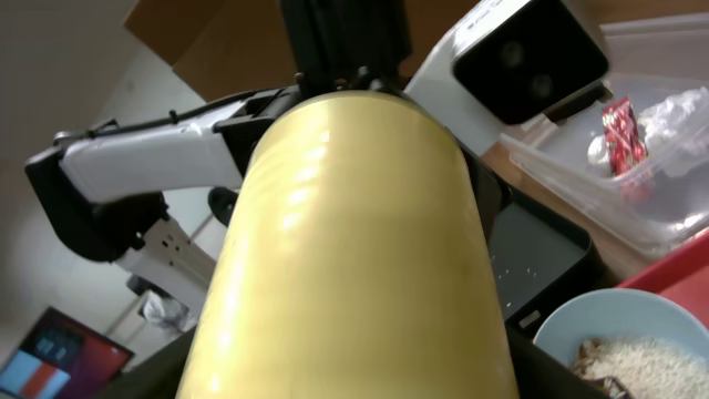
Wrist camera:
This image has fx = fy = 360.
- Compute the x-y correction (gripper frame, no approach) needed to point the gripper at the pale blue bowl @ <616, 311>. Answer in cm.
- right by 21.2 centimeters and down by 13.0 centimeters
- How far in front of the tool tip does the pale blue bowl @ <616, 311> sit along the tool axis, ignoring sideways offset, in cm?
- about 15.2 centimeters
